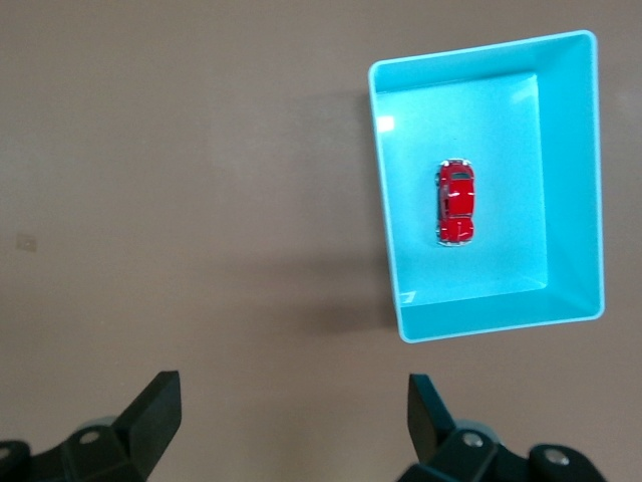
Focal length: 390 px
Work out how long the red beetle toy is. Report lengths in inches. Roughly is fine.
4 inches.
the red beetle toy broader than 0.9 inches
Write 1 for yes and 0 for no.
1
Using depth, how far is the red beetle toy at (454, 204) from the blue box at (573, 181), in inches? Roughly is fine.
5 inches.
